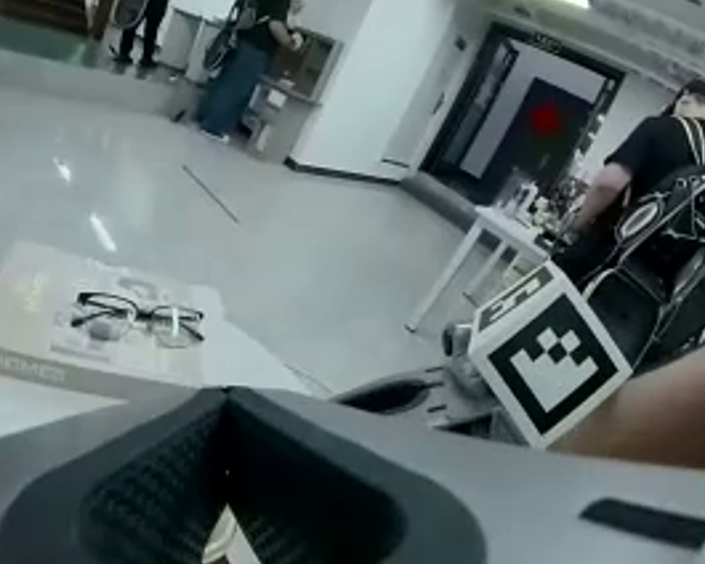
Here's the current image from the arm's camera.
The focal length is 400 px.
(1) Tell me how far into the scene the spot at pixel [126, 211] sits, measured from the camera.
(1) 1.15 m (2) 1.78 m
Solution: 2
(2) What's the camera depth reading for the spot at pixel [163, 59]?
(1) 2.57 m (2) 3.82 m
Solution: 2
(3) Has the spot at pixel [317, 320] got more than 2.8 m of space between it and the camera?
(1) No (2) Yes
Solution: 1
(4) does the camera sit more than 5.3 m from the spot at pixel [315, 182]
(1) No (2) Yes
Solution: 1
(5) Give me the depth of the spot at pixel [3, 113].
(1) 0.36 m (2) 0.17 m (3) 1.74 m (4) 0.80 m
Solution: 3
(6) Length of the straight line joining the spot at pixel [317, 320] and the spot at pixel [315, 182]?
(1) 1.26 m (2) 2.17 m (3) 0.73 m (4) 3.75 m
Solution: 2
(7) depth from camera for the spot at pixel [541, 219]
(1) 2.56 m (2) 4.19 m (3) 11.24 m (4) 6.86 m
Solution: 1
